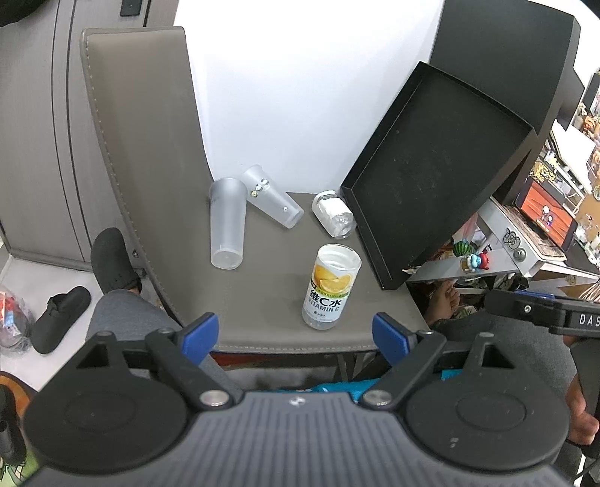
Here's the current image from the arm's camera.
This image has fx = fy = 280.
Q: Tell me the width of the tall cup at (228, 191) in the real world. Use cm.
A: 6.8 cm
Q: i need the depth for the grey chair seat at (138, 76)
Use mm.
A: 234 mm
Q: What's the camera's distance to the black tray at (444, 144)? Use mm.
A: 496 mm
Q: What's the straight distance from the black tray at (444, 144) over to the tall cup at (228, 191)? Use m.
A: 0.472 m
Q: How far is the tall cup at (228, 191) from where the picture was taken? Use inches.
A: 22.4 in
